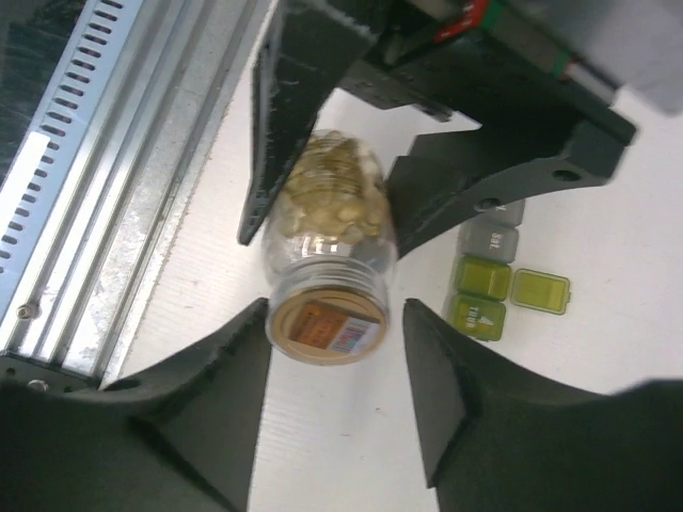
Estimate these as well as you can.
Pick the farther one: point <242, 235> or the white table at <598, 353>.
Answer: the white table at <598, 353>
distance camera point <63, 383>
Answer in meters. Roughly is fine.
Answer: 0.29 m
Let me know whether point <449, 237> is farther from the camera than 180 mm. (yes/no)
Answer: yes
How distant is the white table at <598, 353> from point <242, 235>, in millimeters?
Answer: 307 mm
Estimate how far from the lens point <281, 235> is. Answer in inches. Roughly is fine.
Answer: 6 in
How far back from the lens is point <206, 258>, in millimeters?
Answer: 307 mm
